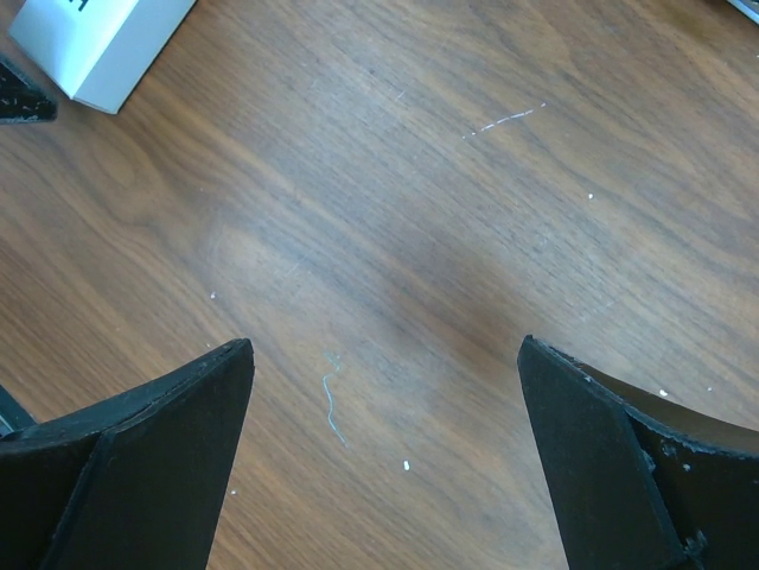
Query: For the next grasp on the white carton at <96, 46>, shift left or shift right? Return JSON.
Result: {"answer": "left"}
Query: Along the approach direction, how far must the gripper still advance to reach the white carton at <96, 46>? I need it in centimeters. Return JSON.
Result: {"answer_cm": 17.9}
